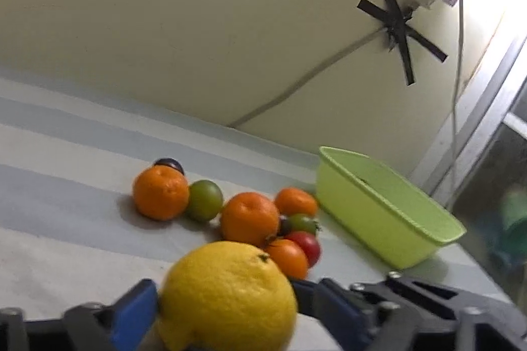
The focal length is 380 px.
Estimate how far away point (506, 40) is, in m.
0.577
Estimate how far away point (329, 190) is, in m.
0.393
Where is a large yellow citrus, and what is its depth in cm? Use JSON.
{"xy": [226, 299], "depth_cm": 13.3}
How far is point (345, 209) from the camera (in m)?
0.381
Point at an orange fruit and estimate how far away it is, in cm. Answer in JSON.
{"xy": [161, 195], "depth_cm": 23.9}
